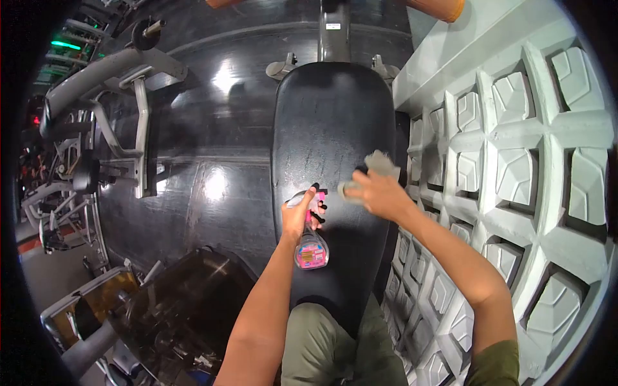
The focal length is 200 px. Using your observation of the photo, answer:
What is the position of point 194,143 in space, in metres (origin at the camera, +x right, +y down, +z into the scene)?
(-0.734, -0.303, 0.993)

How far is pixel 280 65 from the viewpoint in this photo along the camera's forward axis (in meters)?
0.868

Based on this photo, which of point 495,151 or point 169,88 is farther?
point 169,88

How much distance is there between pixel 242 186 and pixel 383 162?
80.3 centimetres

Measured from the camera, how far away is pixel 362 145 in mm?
440

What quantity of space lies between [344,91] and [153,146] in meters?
1.334

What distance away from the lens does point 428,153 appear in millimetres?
712

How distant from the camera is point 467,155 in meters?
0.458

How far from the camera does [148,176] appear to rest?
102.5 cm

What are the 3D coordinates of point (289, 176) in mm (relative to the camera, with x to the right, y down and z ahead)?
(-68, -42, 467)

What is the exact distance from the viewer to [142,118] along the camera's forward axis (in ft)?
2.896

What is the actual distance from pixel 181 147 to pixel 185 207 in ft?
1.224

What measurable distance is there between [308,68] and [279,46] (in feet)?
2.487

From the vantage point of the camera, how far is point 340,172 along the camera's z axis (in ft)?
1.494

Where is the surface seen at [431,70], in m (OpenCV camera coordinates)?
(0.366, -0.399, 0.468)

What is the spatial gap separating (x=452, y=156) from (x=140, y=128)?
5.683ft

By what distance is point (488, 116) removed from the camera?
1.088 ft

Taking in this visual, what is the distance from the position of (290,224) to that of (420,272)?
62.7cm

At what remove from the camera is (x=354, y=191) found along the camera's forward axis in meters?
0.410
